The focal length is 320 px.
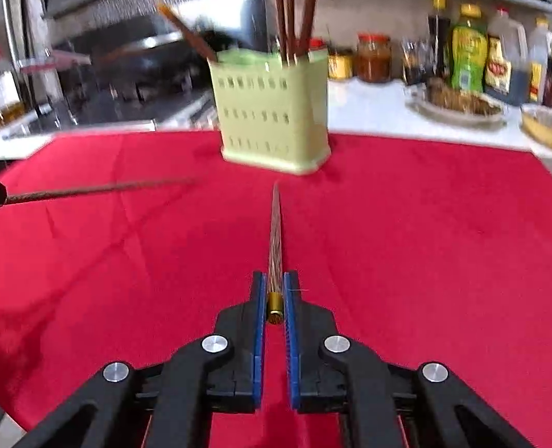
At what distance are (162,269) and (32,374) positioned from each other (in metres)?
0.154

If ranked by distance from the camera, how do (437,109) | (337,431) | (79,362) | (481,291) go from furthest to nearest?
(437,109) > (481,291) > (79,362) > (337,431)

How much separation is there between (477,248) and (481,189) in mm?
112

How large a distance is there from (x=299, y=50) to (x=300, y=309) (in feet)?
0.935

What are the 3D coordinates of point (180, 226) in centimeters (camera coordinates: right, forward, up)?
(-9.8, 31.7, -0.4)

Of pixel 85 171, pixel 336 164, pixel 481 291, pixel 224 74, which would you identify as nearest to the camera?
pixel 481 291

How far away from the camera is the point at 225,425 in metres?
0.162

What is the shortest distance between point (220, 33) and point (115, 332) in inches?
34.80

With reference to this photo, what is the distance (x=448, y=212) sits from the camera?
0.299m

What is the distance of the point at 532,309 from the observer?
19.1 centimetres

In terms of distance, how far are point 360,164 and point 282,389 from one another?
11.56 inches

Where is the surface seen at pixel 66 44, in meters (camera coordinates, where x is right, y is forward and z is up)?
(-0.846, 0.923, 0.708)

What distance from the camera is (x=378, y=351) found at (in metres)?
0.193

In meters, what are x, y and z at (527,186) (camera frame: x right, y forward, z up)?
(0.332, 0.320, 0.043)

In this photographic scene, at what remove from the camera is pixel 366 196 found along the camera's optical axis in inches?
13.16

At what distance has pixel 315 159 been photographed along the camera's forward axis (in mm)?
393

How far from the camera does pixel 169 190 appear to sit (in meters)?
0.377

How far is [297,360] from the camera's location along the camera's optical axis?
0.249 ft

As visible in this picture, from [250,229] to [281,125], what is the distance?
0.137m

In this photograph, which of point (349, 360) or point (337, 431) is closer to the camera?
point (349, 360)

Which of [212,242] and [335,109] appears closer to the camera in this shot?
[212,242]

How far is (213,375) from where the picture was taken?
0.233ft
